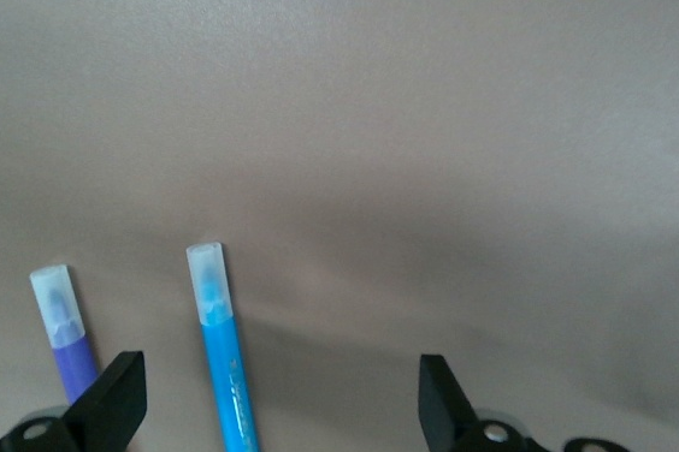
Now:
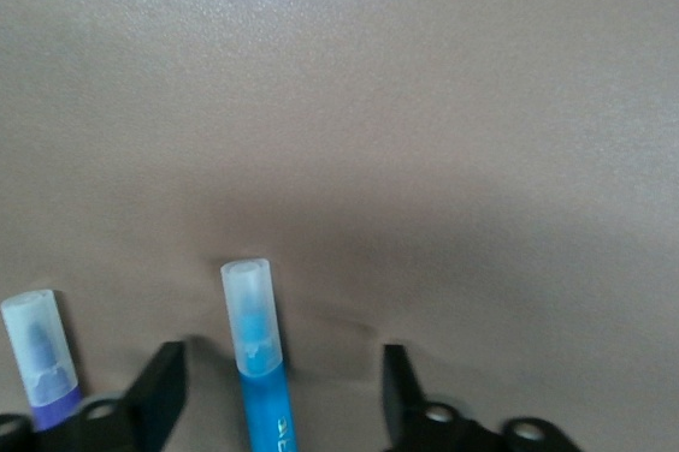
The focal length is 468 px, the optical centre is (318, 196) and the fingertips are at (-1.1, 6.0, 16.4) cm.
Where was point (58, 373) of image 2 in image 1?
[71, 325]
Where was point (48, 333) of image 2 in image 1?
[63, 296]
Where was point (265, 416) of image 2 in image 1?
[220, 355]
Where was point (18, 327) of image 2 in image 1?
[42, 292]
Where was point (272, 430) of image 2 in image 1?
[225, 366]
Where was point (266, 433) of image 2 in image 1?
[221, 369]
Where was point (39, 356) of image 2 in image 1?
[57, 312]
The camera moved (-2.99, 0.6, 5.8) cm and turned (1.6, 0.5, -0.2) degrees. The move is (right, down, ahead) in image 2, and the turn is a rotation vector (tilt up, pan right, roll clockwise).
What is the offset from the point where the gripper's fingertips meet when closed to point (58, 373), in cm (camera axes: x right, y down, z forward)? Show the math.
Same point in image 1: (71, 325)
Lens distortion: small
Corrected for the turn = (71, 325) rotated by (-1.6, -0.5, 0.2) degrees = (63, 339)
Parallax in y = 339 − 373 = -34 px
Pixels from centre = 339 − 196 = 143 px
Depth = (focal length × move down − pixels from centre × move ahead) ÷ parallax = (468 × 0.6 − 143 × 5.8) ÷ (-34) = (280.8 − 829.4) ÷ (-34) = -548.6 ÷ (-34) = 16.1 cm
Right of the camera ≈ -9.1 cm
Down from the camera ≈ 6.2 cm
From the fingertips = (right, down, depth) − fingertips = (-9.1, 6.2, 16.1) − (-1.1, 6.0, 16.4) = (-8.0, 0.2, -0.3) cm
If I closed now, would that point be between the fingertips? no
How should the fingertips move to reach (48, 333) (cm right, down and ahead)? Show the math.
Same point in image 1: (63, 296)
Lens distortion: small
Corrected for the turn = (63, 296) rotated by (-1.6, -0.5, 0.2) degrees = (56, 309)
Parallax in y = 309 − 333 = -24 px
Pixels from centre = 309 − 196 = 113 px
Depth = (focal length × move down − pixels from centre × move ahead) ÷ parallax = (468 × 0.6 − 113 × 5.8) ÷ (-24) = (280.8 − 655.4) ÷ (-24) = -374.6 ÷ (-24) = 15.6 cm
Right of the camera = (x − centre x) × depth ÷ focal length = (48 − 318) × 15.6 ÷ 468 = -9.0 cm
Down from the camera = (y − centre y) × depth ÷ focal length = (333 − 196) × 15.6 ÷ 468 = 4.6 cm
From the fingertips = (right, down, depth) − fingertips = (-9.0, 4.6, 15.6) − (-1.1, 6.0, 16.4) = (-7.9, -1.4, -0.8) cm
If I closed now, would that point be between the fingertips? no
